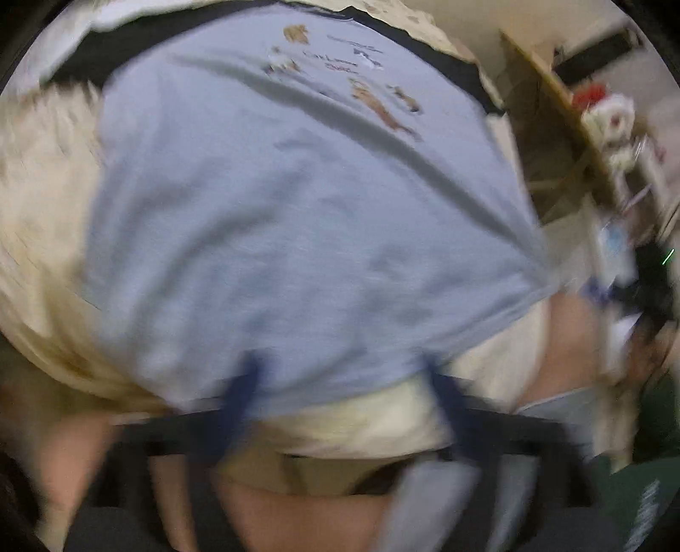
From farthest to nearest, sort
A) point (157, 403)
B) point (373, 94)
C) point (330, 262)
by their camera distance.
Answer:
point (373, 94) → point (330, 262) → point (157, 403)

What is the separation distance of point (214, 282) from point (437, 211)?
256mm

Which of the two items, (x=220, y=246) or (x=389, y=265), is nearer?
(x=220, y=246)

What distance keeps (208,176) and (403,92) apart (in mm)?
343

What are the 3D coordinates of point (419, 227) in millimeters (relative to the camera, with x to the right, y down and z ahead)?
(86, -62, 271)

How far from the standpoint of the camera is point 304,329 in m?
0.196

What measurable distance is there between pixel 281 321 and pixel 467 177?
0.347 meters

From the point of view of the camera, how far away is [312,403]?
0.186 m

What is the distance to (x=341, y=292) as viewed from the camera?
21.8 cm

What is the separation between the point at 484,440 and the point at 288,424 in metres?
0.157

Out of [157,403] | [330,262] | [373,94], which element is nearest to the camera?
[157,403]

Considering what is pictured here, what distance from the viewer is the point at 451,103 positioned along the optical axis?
39.0cm

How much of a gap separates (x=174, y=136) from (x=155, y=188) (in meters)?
0.059

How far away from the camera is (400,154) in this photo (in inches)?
11.50

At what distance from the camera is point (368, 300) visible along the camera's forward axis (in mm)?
227

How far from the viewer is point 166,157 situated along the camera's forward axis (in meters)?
0.166

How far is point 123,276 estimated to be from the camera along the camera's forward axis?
5.39 inches

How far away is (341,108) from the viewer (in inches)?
10.32

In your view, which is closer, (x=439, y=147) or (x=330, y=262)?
(x=330, y=262)

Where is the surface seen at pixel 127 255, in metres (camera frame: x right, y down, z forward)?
(-0.149, -0.020, 0.140)

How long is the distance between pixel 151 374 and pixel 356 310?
0.171 m

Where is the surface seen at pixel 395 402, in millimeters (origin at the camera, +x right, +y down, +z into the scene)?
(48, 101, 204)
